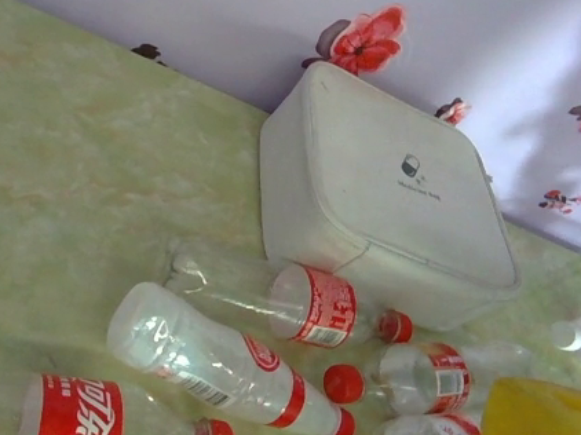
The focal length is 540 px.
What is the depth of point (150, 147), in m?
0.51
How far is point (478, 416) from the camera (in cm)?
45.1
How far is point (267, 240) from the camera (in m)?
0.51
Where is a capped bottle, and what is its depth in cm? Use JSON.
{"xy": [234, 364], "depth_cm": 36.6}
